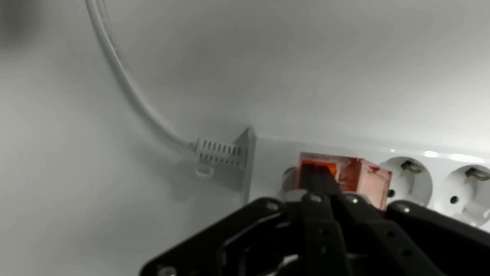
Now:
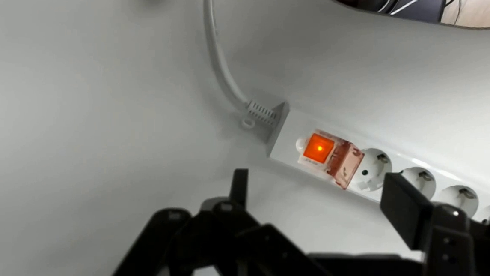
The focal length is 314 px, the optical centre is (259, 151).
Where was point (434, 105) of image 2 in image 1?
[454, 74]
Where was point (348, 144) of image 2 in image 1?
[358, 162]
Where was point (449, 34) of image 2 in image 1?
out of view
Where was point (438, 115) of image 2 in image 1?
[463, 86]
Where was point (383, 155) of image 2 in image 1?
[409, 162]
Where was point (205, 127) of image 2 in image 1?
[146, 193]
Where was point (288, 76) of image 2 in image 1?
[243, 89]
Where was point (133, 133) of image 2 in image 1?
[44, 232]
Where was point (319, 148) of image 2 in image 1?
hidden
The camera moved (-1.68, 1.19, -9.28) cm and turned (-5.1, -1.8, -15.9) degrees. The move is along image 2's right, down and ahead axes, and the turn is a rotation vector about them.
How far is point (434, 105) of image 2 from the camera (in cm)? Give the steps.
In image 1: (454, 74)
Lens distortion: small
With the camera's turn undone = (454, 74) rotated by (5.1, 1.8, 15.9) degrees = (490, 103)
Parallax in x = 490 - 434 = 56 px
Pixels from centre = 490 - 259 = 231 px
Depth = (focal length * move right - pixels from centre * move ahead) / parallax = (314 * (-1.68) - 231 * (-9.28)) / 56 = (-527.52 - (-2143.68)) / 56 = 1616.16 / 56 = 28.9 cm
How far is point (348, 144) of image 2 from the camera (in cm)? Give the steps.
In image 1: (358, 162)
Lens distortion: small
With the camera's turn undone = (358, 162) rotated by (5.1, 1.8, 15.9) degrees = (366, 163)
Parallax in y = 163 - 144 = 19 px
Pixels from centre = 163 - 151 = 12 px
Depth = (focal length * move down - pixels from centre * move ahead) / parallax = (314 * 1.19 - 12 * (-9.28)) / 19 = (373.66 - (-111.36)) / 19 = 485.02 / 19 = 25.5 cm
